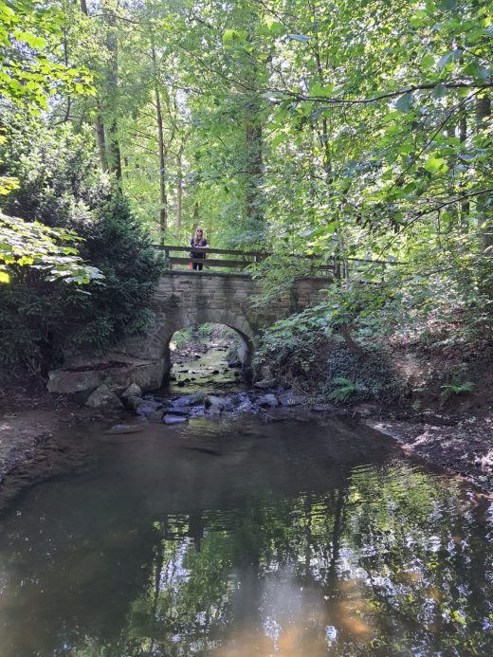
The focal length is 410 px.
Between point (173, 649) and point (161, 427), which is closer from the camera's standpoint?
point (173, 649)

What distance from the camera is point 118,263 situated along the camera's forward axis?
1024 cm

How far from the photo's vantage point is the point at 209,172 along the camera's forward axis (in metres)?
7.59

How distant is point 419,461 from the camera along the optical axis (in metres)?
6.58

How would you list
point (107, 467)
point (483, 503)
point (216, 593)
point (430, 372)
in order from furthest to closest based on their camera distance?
point (430, 372), point (107, 467), point (483, 503), point (216, 593)

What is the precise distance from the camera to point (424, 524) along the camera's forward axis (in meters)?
4.67

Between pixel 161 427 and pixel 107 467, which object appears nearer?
pixel 107 467

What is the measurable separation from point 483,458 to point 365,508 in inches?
87.3

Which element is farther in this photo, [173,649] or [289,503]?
[289,503]

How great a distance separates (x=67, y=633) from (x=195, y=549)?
1449 mm

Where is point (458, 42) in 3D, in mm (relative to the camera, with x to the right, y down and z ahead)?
(1621, -2191, 3166)

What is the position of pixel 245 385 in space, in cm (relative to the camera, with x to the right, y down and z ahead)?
(-5, 181, 1317)

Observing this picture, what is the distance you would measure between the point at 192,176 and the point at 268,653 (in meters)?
6.07

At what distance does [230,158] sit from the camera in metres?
10.3

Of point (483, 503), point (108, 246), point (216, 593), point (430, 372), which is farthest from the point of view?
point (108, 246)

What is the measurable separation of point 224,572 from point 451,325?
6896 mm

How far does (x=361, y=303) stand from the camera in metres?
6.03

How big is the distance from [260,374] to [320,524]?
8.01m

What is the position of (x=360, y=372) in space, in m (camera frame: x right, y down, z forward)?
(2.76, 1.05, 9.99)

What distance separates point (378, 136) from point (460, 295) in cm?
305

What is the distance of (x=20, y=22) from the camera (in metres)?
4.53

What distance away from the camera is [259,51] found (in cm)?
743

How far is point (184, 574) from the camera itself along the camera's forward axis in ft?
13.1
